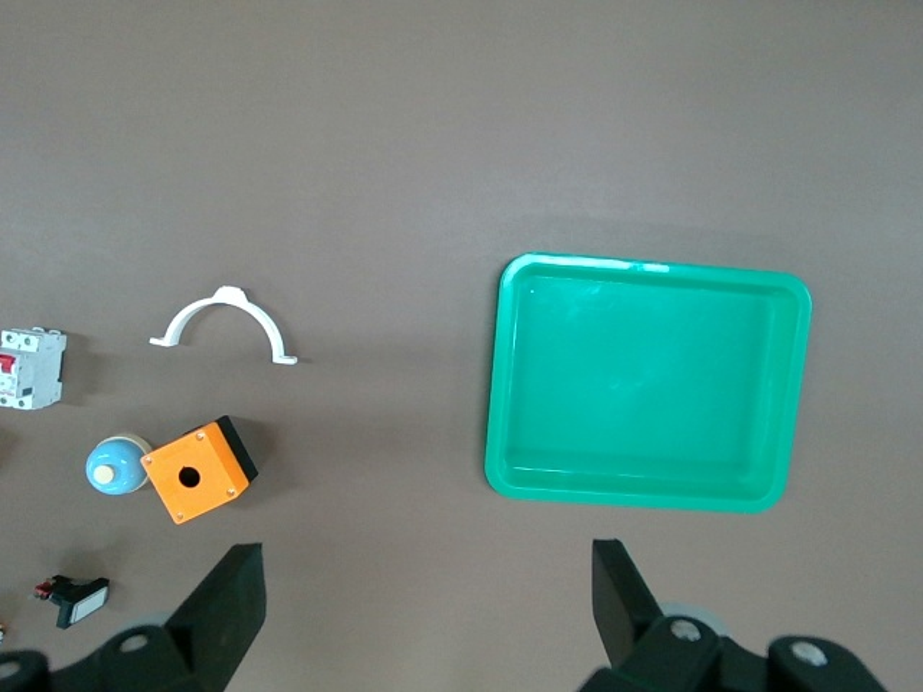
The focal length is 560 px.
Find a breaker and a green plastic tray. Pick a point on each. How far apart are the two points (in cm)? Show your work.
Breaker: at (31, 352), depth ≈ 55.1 cm
Green plastic tray: at (645, 388), depth ≈ 61.9 cm
Difference in the image plane ≈ 63.4 cm
Depth difference = 61.9 − 55.1 = 6.8 cm
Total distance = √(difference in the image plane² + depth difference²) = √(63.4² + 6.8²) = 63.8 cm
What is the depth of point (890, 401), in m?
0.626
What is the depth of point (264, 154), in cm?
57.9
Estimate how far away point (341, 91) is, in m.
0.573
